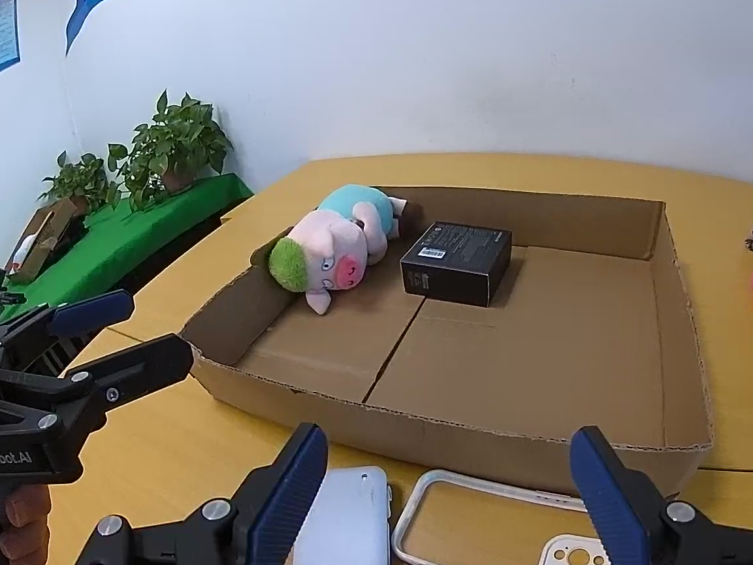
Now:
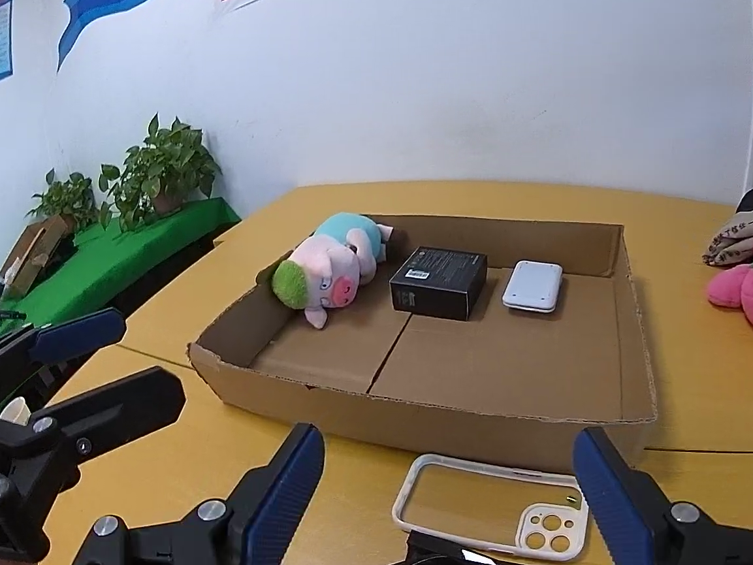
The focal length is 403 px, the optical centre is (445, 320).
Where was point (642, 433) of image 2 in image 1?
[696, 460]
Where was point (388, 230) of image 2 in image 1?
[401, 203]
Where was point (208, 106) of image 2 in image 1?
[217, 80]
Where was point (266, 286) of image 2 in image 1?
[262, 267]
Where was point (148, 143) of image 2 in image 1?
[157, 120]
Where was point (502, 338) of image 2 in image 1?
[527, 328]
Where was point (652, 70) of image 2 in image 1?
[686, 40]
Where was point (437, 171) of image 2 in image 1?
[459, 143]
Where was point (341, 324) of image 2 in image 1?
[346, 310]
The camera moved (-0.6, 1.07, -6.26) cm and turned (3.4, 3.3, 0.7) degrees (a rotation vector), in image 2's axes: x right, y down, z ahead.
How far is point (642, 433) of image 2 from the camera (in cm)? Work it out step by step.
Match in image 1: (696, 460)
Lens distortion: too large to triangulate
Depth by eye ≈ 26.2 cm
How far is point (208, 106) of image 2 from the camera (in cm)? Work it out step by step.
Match in image 1: (217, 80)
Lens distortion: too large to triangulate
Depth by eye ≈ 105.6 cm
